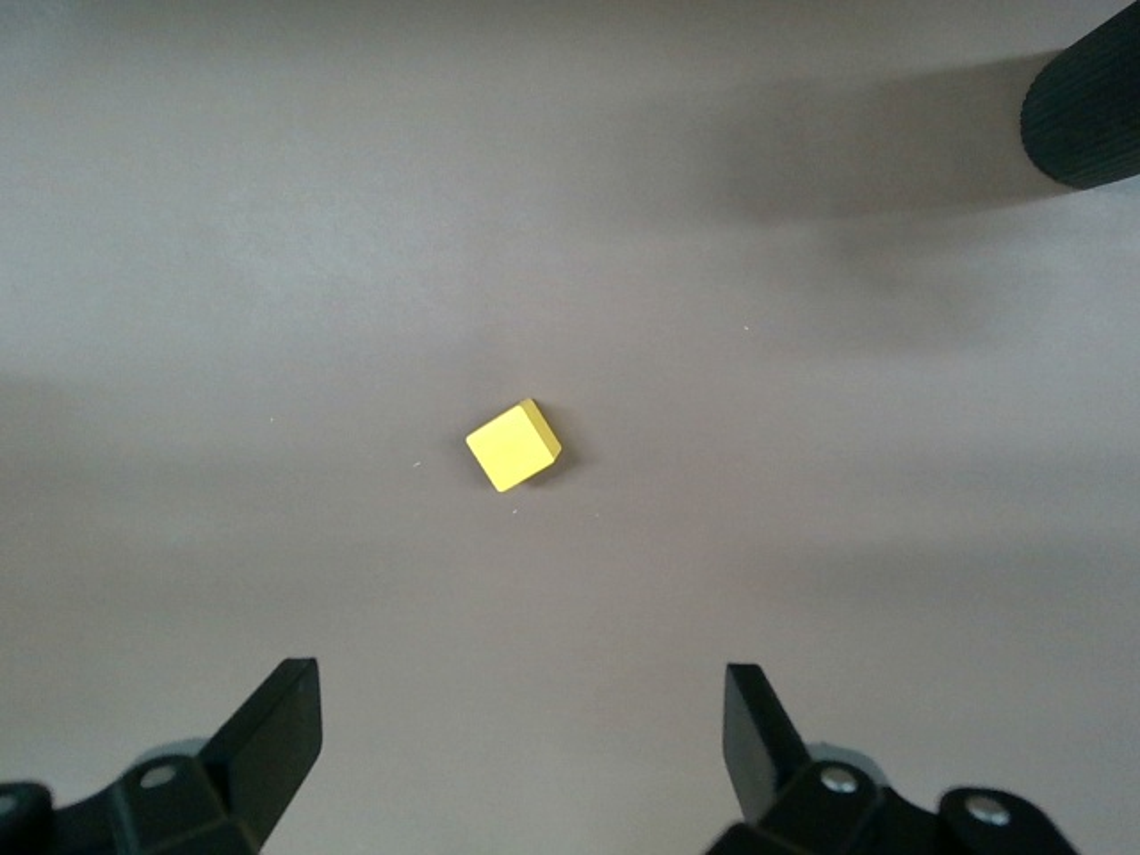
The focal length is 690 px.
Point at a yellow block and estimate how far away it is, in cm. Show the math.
Position in the image: (517, 444)
Edge pixels: (483, 466), (548, 426)
Span in pixels = √((548 - 483)² + (466 - 426)²) = 76 px
Real span ≈ 5.7 cm
Distance from the camera = focal length · real span / span in pixels = 690 · 5.7 / 76 = 51.8 cm
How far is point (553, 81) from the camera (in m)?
0.506
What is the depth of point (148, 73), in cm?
54.3
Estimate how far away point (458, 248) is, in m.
0.533
